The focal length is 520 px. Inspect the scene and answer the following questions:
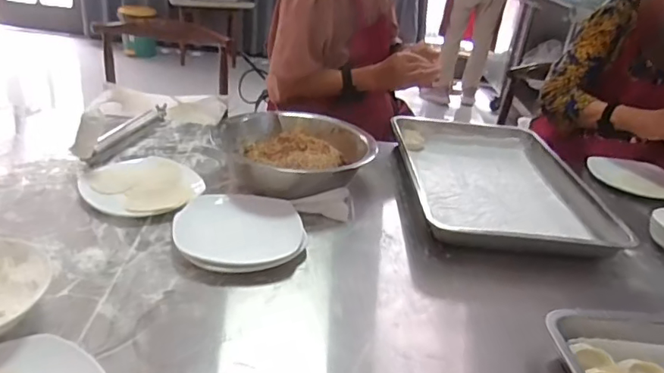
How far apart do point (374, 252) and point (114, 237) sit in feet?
1.229

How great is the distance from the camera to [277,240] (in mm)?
735

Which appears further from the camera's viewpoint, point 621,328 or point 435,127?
point 435,127

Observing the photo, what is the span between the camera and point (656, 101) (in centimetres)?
131.7

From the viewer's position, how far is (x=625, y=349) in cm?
62.4

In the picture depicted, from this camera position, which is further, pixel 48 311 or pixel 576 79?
pixel 576 79

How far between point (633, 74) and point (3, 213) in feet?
4.471

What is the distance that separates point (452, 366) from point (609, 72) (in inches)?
38.74

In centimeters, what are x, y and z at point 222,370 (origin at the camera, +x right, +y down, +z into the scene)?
(-11.7, 19.6, 55.6)

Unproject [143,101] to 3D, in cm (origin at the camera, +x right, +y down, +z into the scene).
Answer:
(-54.0, -24.5, 149.9)

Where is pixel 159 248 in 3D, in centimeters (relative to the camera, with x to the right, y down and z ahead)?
(-24.1, 8.7, 73.1)

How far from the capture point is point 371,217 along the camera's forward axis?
0.877m

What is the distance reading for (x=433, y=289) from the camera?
0.728 meters

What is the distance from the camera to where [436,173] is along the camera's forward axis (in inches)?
41.17

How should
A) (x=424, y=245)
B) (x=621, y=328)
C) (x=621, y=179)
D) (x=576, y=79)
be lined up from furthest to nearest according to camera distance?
(x=576, y=79), (x=621, y=179), (x=424, y=245), (x=621, y=328)

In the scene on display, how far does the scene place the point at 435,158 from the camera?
1.110 meters

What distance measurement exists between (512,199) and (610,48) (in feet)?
1.823

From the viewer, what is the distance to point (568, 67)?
4.216 feet

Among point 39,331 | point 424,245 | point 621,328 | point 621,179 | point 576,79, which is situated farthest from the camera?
point 576,79

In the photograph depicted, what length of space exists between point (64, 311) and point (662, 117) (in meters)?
1.134

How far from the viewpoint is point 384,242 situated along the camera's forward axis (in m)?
0.805

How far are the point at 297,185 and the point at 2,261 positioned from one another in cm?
42.0

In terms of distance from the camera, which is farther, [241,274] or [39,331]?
[241,274]
